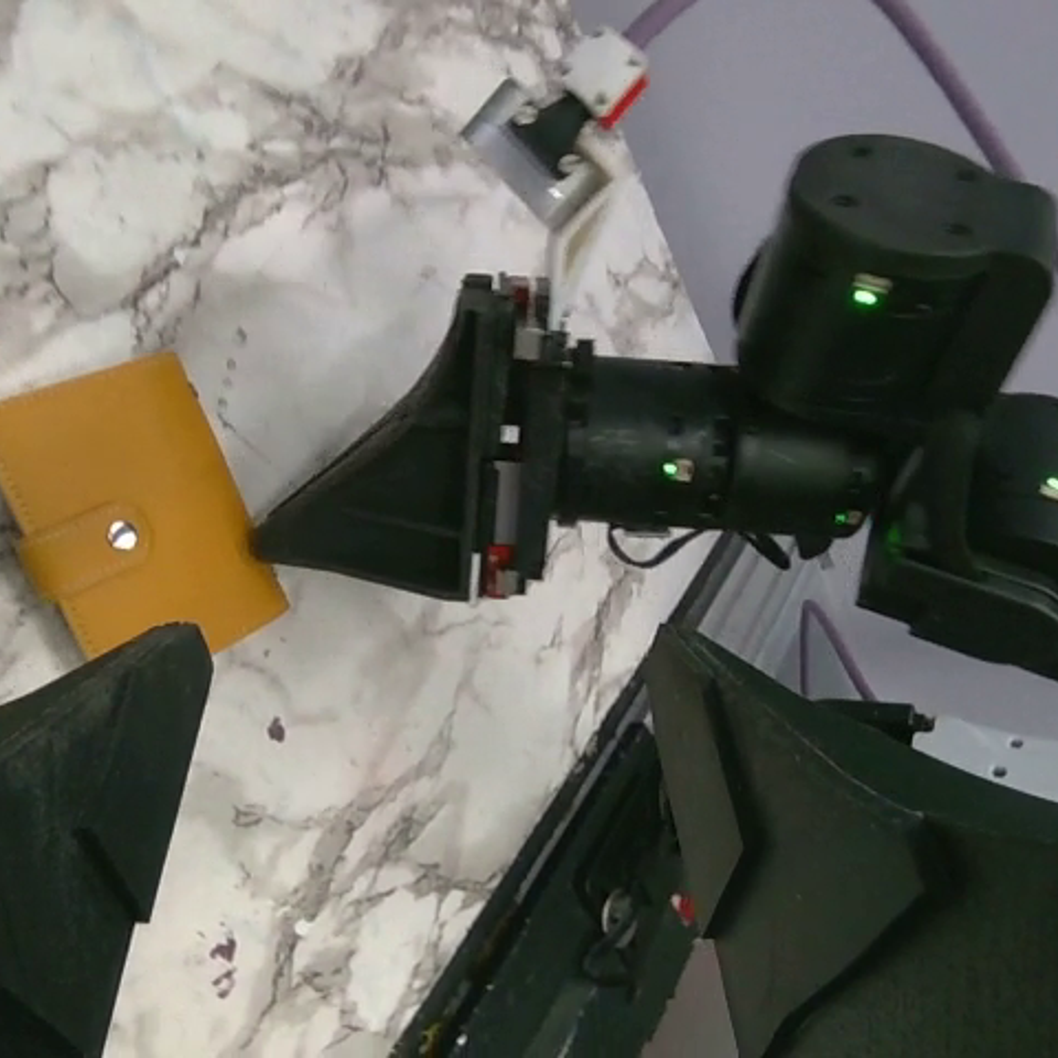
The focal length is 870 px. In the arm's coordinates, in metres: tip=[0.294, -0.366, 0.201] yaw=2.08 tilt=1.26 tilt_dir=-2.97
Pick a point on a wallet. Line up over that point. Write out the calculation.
Wallet: at (106, 461)
Spot straight below the gripper: (28, 697)
Offset right in the image: about 0.009 m
Offset up in the image: about 0.076 m
Image right, in the arm's axes = (cos(yaw), sin(yaw)) = (cos(2.08), sin(2.08)) = (-0.487, 0.873)
Image up, in the arm's axes = (-sin(yaw), cos(yaw)) = (-0.873, -0.487)
Move = offset right * image right + offset up * image up = 0.009 * (-0.487, 0.873) + 0.076 * (-0.873, -0.487) = (-0.071, -0.029) m
New position = tip + move = (0.294, -0.366) + (-0.071, -0.029) = (0.223, -0.395) m
Distance to move = sqrt((-0.071)^2 + (-0.029)^2) = 0.077 m
Lined up to begin with (within 0.02 m)? 0.077 >= 0.02, so no
